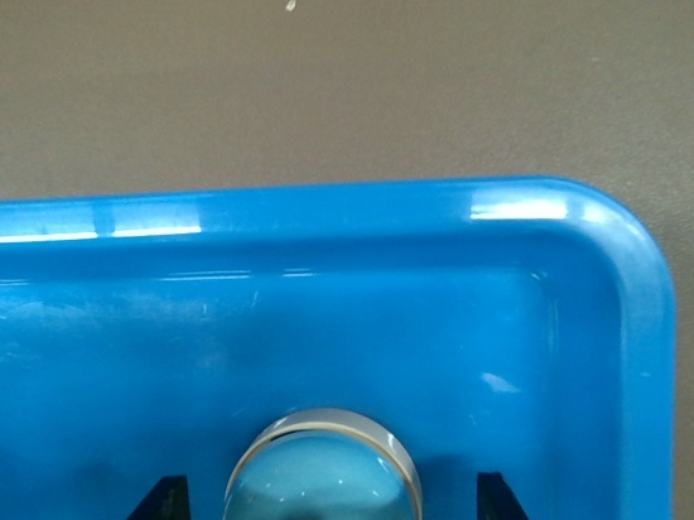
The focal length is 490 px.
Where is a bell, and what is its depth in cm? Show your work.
Pixel: (322, 510)
Edge pixels: (225, 506), (422, 506)
Size in the image = 422 - 225 = 197 px
Actual size ≈ 5.8 cm
Distance from the camera = focal length · actual size / size in the image = 490 · 5.8 / 197 = 14.4 cm
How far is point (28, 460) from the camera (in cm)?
17.5
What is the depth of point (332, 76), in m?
0.159
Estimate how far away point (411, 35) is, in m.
0.156
